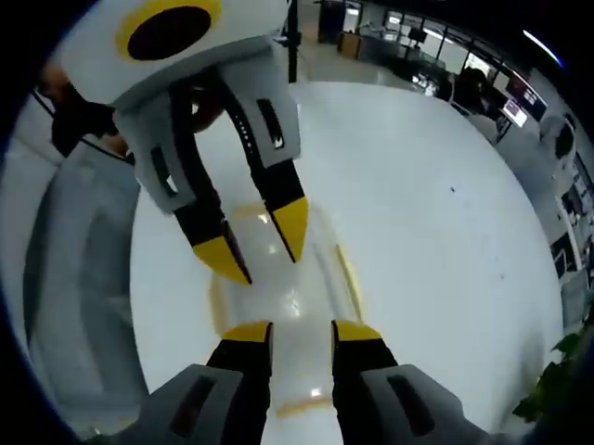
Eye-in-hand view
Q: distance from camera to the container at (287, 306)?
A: 8 inches
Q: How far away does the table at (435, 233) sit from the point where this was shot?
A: 10 inches
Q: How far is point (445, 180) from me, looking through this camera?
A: 13 inches
